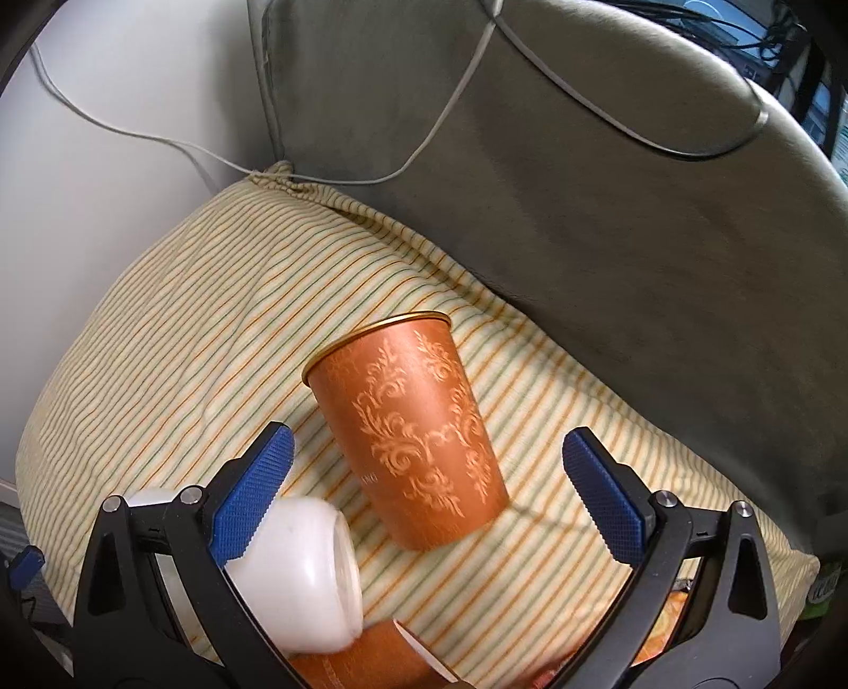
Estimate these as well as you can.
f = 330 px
Is the copper-orange patterned cup narrow enough to go between the gripper's fingers at their full opening of 3.7 inches?
A) No
B) Yes

B)

For a robot that picked up the soft beige striped cushion at x=192, y=352, which way would it carry it to reach the copper-orange patterned cup, left or right in the frame?
A) left
B) right

B)

To reach the copper-orange patterned cup, which is stationary, would the soft beige striped cushion at x=192, y=352 move closer to the camera or farther from the camera?
A) closer
B) farther

A)

